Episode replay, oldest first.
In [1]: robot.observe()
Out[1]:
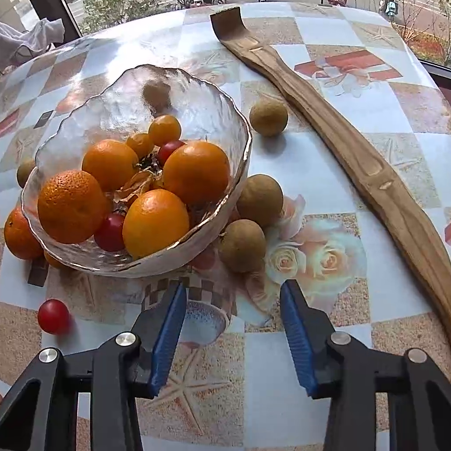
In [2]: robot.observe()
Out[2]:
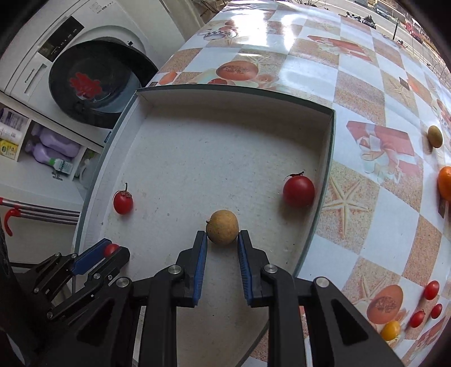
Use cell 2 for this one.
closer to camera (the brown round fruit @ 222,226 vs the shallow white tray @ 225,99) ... The brown round fruit
